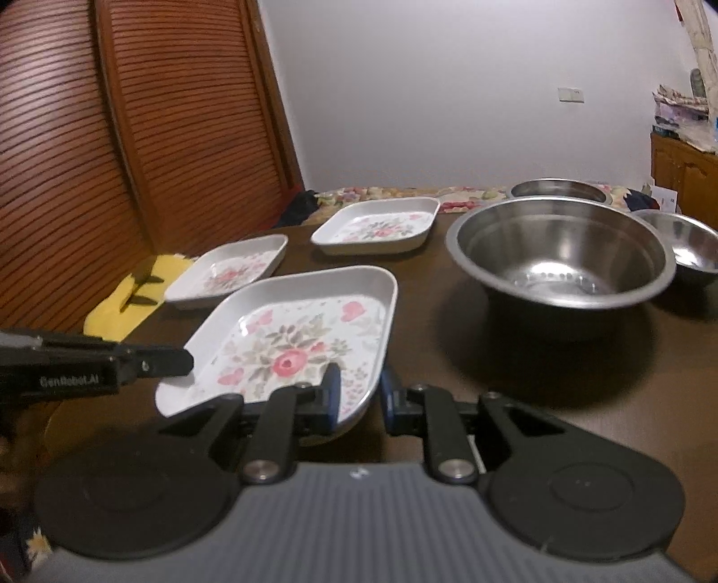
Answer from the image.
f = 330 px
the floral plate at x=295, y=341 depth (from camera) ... 18 centimeters
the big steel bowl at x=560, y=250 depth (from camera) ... 24 centimeters
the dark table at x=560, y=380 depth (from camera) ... 16 centimeters
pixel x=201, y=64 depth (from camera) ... 82 centimeters
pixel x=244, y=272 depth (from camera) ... 37 centimeters
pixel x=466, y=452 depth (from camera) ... 6 centimeters
